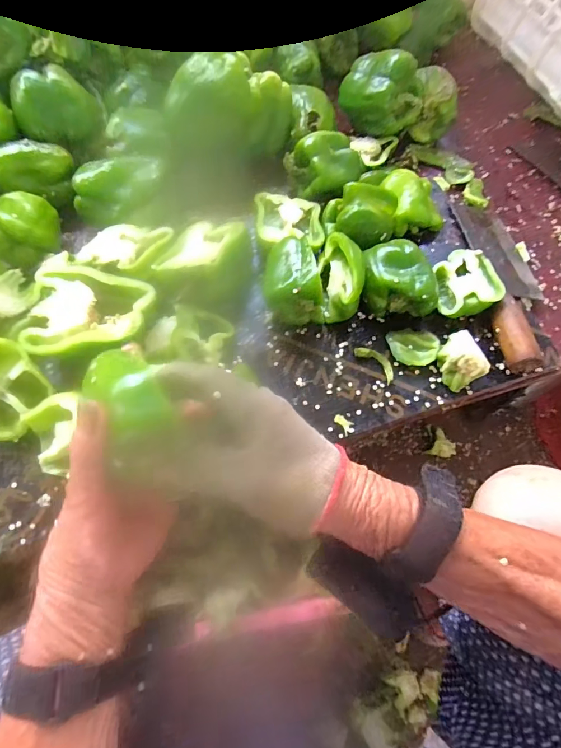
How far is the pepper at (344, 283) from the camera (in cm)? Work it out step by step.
Endpoints: (337, 232), (337, 323)
Physical size ≈ 9.5 cm
Size in pixels = 323 - 232 = 91 px
Focal length ≈ 410 px
Depth = focal length · physical size / size in pixels = 410 · 9.5 / 91 = 42.8 cm
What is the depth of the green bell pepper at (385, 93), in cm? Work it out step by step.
Endpoints: (382, 50), (381, 137)
Physical size ≈ 11.7 cm
Size in pixels = √((382 - 381)² + (137 - 50)²) = 87 px
Depth = focal length · physical size / size in pixels = 410 · 11.7 / 87 = 55.1 cm
